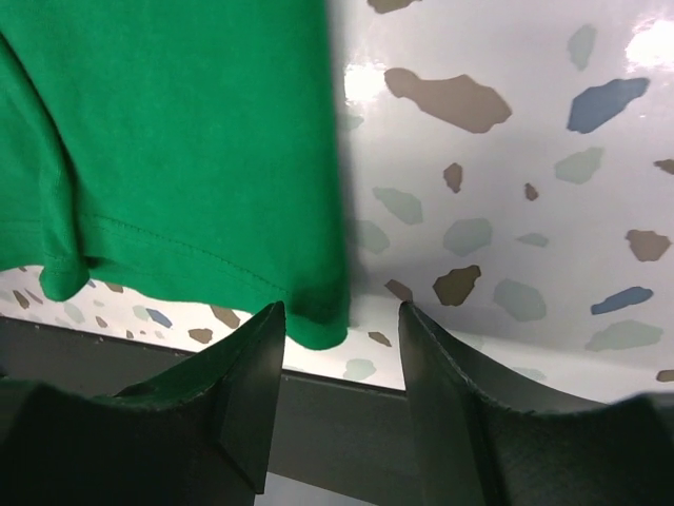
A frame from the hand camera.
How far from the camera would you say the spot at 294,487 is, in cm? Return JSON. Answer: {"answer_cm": 29.3}
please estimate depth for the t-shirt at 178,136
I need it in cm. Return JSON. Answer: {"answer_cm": 13.4}
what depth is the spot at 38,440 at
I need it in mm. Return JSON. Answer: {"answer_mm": 34}
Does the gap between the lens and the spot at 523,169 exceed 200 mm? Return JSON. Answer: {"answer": false}
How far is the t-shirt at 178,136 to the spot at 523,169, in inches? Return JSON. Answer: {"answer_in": 4.2}
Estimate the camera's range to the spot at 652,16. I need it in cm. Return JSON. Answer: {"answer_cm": 7.7}
